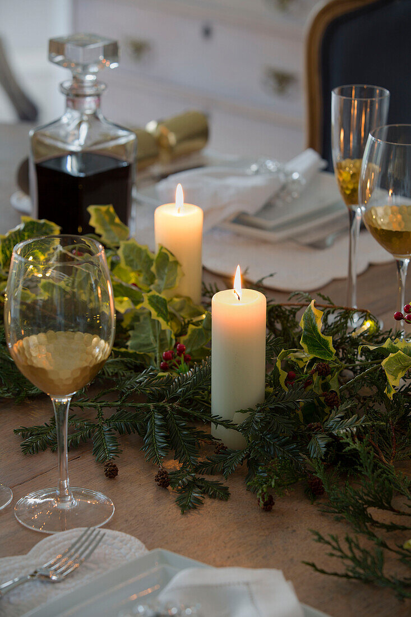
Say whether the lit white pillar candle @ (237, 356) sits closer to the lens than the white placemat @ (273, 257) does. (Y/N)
Y
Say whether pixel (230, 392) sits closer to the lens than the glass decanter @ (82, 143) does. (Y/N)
Y
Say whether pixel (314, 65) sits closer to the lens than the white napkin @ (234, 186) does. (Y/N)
N
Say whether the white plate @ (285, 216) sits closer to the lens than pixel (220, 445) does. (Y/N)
N
